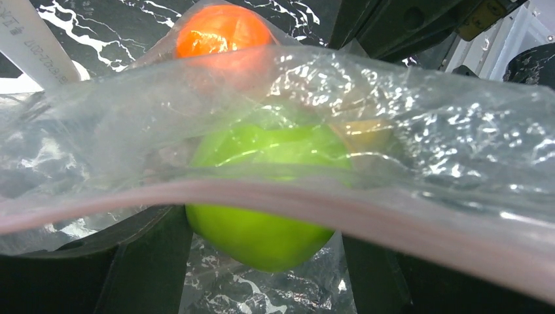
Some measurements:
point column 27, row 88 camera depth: 206 mm
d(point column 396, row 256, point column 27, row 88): 263 mm
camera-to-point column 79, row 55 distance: 240 mm
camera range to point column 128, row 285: 76 mm
